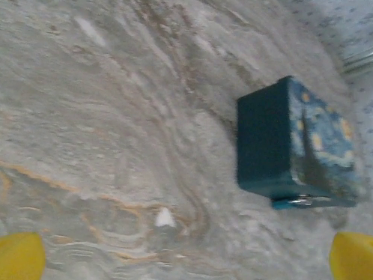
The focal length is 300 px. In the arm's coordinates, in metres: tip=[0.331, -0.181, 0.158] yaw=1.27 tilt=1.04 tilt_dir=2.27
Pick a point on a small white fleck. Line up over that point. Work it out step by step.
Small white fleck: pixel (163, 218)
Where the gripper would land: (38, 248)
Offset right in the image ≈ 0.104 m
Offset up in the image ≈ 0.027 m
Image right, in the arm's axes = (cos(yaw), sin(yaw)) = (cos(1.27), sin(1.27)) = (0.296, 0.955)
Image up, in the arm's axes = (-sin(yaw), cos(yaw)) = (-0.955, 0.296)
Move = offset right × image right + offset up × image up = 0.104 × (0.296, 0.955) + 0.027 × (-0.955, 0.296) = (0.005, 0.107) m
New position = tip + move = (0.331, -0.181) + (0.005, 0.107) = (0.336, -0.074) m
Distance to move = √(0.005² + 0.107²) = 0.107 m
Lined up to begin with (within 0.02 m)? 0.107 ≥ 0.02, so no
